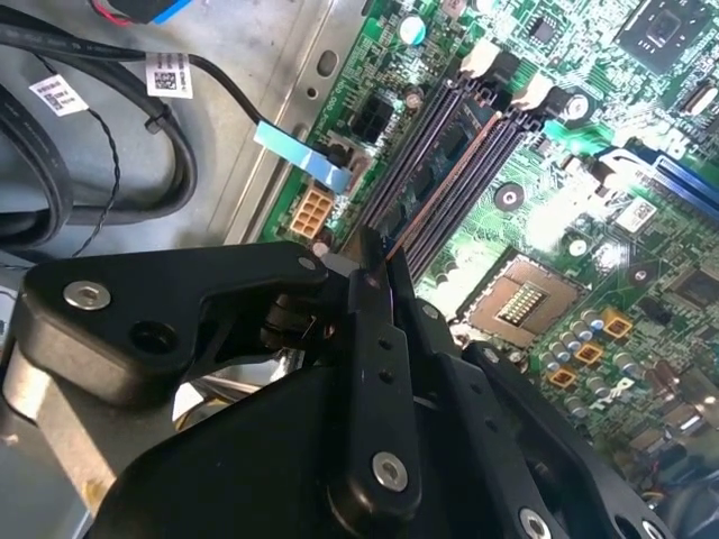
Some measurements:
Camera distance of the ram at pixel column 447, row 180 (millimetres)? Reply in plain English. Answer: The photo places the ram at pixel column 447, row 180 at a depth of 163 millimeters.
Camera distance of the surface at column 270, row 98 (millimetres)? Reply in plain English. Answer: The photo places the surface at column 270, row 98 at a depth of 169 millimeters.
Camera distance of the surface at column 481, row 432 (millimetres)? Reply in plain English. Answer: The photo places the surface at column 481, row 432 at a depth of 76 millimeters.
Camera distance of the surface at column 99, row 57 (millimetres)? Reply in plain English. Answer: The photo places the surface at column 99, row 57 at a depth of 138 millimeters.
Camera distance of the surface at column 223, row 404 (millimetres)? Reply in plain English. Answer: The photo places the surface at column 223, row 404 at a depth of 234 millimeters.
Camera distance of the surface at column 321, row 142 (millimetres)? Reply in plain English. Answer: The photo places the surface at column 321, row 142 at a depth of 163 millimeters.
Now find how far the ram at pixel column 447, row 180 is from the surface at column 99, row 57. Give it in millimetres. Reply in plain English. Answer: Measured point to point, the surface at column 99, row 57 and the ram at pixel column 447, row 180 are 121 millimeters apart.
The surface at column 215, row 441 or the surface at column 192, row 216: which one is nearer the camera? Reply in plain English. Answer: The nearer to the camera, of the surface at column 215, row 441 and the surface at column 192, row 216, is the surface at column 215, row 441.
